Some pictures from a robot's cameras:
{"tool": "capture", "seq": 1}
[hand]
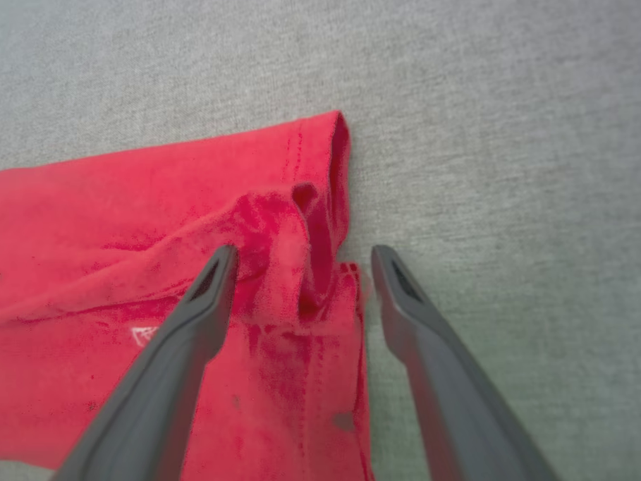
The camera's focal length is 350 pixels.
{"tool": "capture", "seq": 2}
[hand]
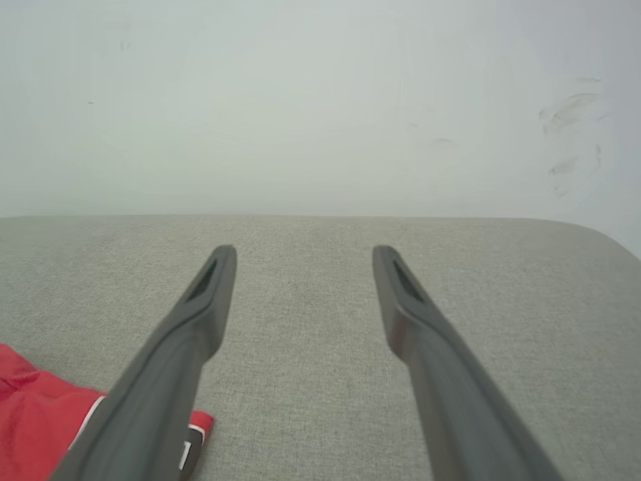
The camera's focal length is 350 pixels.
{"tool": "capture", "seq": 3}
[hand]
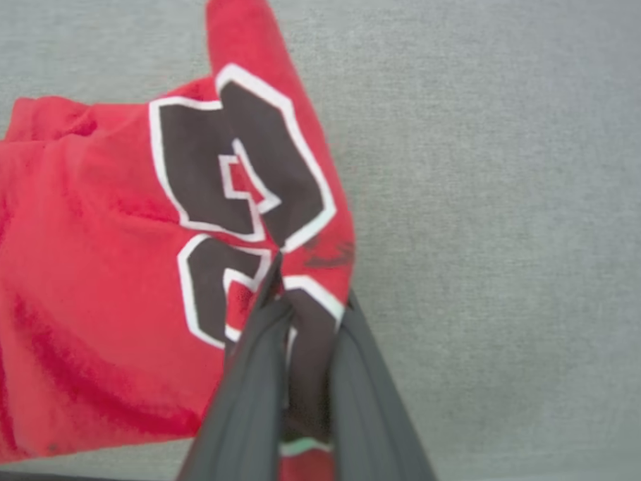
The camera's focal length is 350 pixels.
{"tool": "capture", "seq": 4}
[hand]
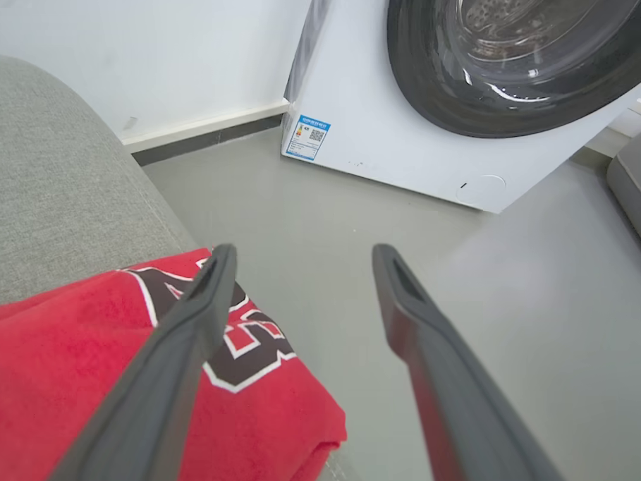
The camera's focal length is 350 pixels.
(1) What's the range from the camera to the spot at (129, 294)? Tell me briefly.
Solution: That's 167 mm.
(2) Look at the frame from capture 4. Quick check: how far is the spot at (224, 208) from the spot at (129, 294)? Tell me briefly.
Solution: Estimated: 444 mm.
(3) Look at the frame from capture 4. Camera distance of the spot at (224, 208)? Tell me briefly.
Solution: The spot at (224, 208) sits about 597 mm away.
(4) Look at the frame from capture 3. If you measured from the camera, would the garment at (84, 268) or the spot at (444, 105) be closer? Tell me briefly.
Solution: The garment at (84, 268) is closest.
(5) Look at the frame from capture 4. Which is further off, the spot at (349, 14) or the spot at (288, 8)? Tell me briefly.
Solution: The spot at (288, 8) is further away.
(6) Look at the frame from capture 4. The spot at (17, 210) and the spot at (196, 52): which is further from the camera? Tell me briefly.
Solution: It's the spot at (196, 52).
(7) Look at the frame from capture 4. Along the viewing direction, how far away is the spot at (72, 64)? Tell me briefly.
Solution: Somewhere near 427 mm.
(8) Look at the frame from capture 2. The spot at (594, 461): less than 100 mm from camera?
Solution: no
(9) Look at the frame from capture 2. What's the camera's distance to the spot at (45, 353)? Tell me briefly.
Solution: Around 291 mm.
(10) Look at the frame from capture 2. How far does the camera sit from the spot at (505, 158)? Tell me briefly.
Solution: Maybe 610 mm.
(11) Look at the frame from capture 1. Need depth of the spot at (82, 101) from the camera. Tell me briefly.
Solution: The spot at (82, 101) sits about 172 mm away.
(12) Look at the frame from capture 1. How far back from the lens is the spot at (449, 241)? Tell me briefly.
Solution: Estimated at 112 mm.
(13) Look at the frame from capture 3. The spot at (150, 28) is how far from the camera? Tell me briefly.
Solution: About 202 mm.
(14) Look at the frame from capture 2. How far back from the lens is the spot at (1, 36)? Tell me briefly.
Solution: The camera is 574 mm from the spot at (1, 36).
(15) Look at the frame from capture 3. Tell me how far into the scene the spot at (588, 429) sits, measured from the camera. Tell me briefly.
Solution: 183 mm.
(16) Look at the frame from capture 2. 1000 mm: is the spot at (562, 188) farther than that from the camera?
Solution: no
